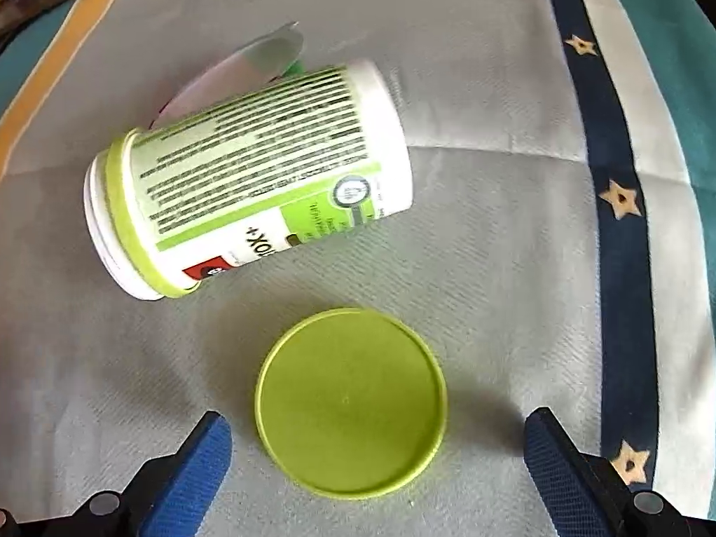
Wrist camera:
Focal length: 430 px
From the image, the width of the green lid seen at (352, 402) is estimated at 5.5 centimetres.
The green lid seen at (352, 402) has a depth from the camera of 11.7 centimetres.
